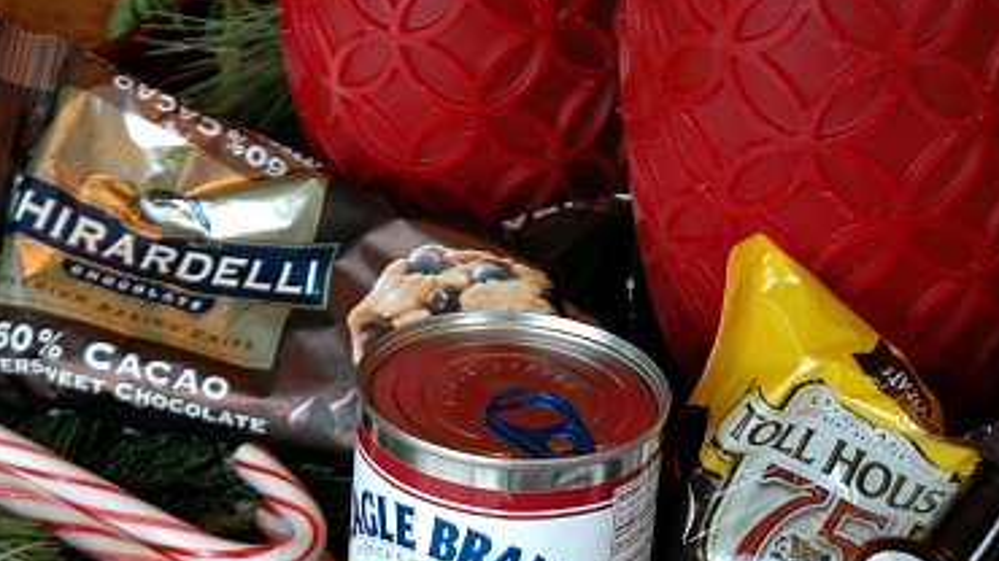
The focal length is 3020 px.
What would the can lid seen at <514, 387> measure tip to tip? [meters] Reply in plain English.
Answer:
Roughly 0.074 m at its longest.
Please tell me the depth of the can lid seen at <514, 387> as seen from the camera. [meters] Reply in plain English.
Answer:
It's about 0.716 m away.
